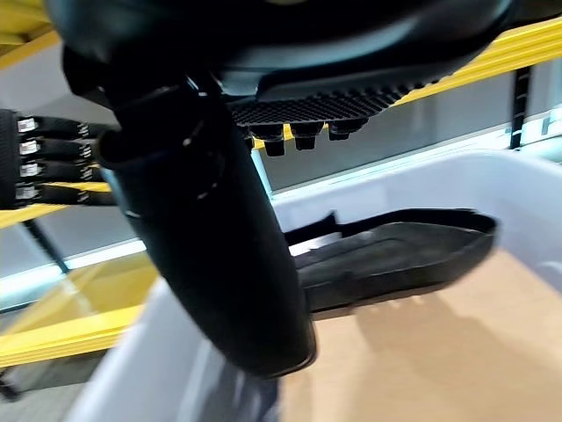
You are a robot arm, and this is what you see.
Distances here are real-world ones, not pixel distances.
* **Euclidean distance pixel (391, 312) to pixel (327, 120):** 0.196 m.
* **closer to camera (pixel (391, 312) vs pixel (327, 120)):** Pixel (327, 120).
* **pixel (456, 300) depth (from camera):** 0.216 m.
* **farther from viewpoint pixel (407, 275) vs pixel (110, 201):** Pixel (110, 201).
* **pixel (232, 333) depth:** 0.074 m.
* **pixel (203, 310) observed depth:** 0.069 m.
